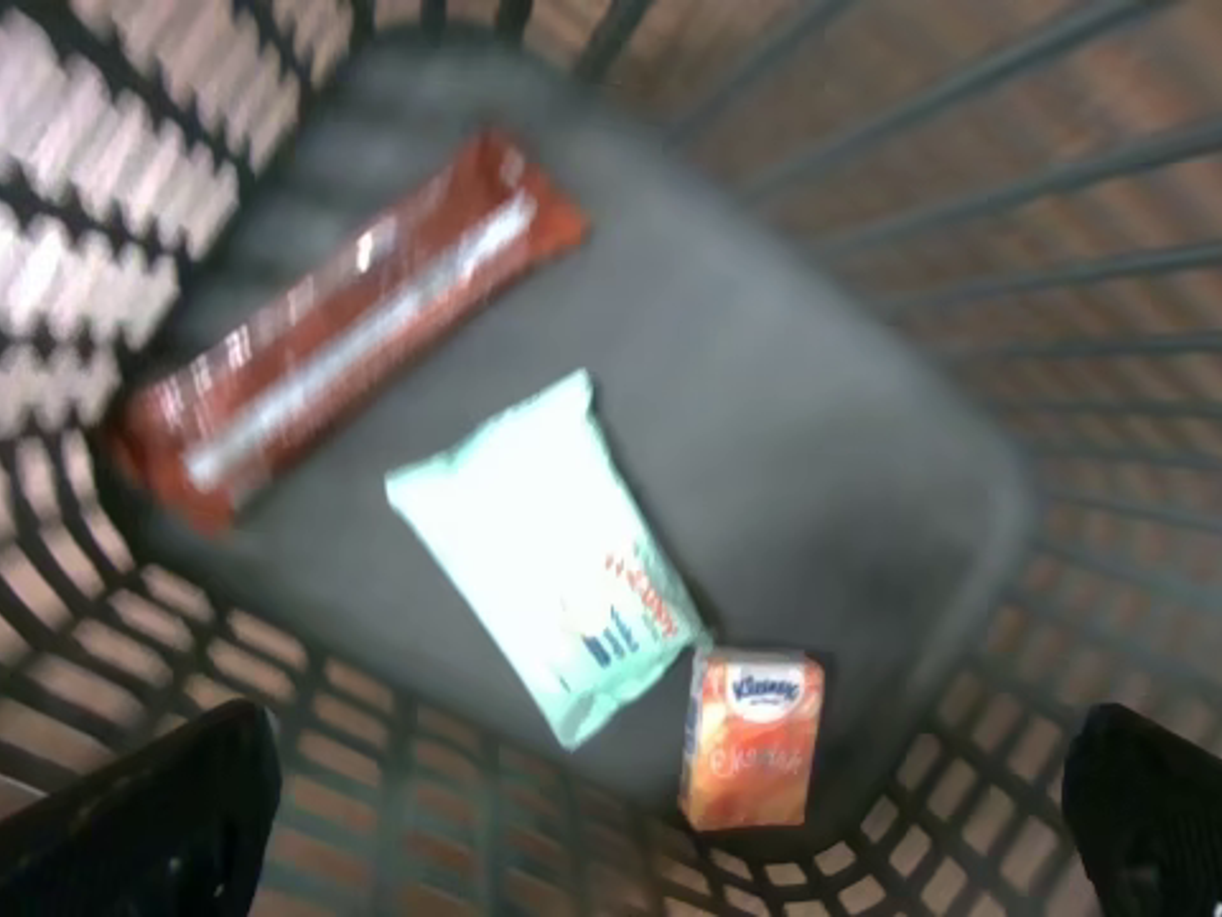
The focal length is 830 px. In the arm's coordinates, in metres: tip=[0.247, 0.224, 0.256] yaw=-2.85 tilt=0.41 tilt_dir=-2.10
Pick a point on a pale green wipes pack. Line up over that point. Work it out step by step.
Pale green wipes pack: at (518, 508)
Where the gripper would land: (478, 440)
Gap right in the image ≈ 0.013 m
Gap up in the image ≈ -0.025 m
Image right, in the arm's axes = (cos(yaw), sin(yaw)) = (cos(-2.85), sin(-2.85)) = (-0.958, -0.287)
Image up, in the arm's axes = (-sin(yaw), cos(yaw)) = (0.287, -0.958)
Move = gap right × image right + gap up × image up = 0.013 × (-0.958, -0.287) + (-0.025) × (0.287, -0.958) = (-0.020, 0.020) m
New position = tip + move = (0.247, 0.224) + (-0.020, 0.020) = (0.227, 0.244) m
Distance to move = √((-0.020)² + 0.020²) = 0.028 m
Lined up to begin with (within 0.02 m)? 0.028 ≥ 0.02, so no
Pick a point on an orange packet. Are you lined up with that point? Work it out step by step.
Orange packet: at (754, 689)
Where the gripper would land: (478, 440)
Gap right in the image ≈ 0.109 m
Gap up in the image ≈ -0.107 m
Image right, in the arm's axes = (cos(yaw), sin(yaw)) = (cos(-2.85), sin(-2.85)) = (-0.958, -0.287)
Image up, in the arm's axes = (-sin(yaw), cos(yaw)) = (0.287, -0.958)
Move = gap right × image right + gap up × image up = 0.109 × (-0.958, -0.287) + (-0.107) × (0.287, -0.958) = (-0.135, 0.071) m
New position = tip + move = (0.247, 0.224) + (-0.135, 0.071) = (0.112, 0.295) m
Distance to move = √((-0.135)² + 0.071²) = 0.153 m
Lined up (within 0.02 m)? 0.153 ≥ 0.02, so no
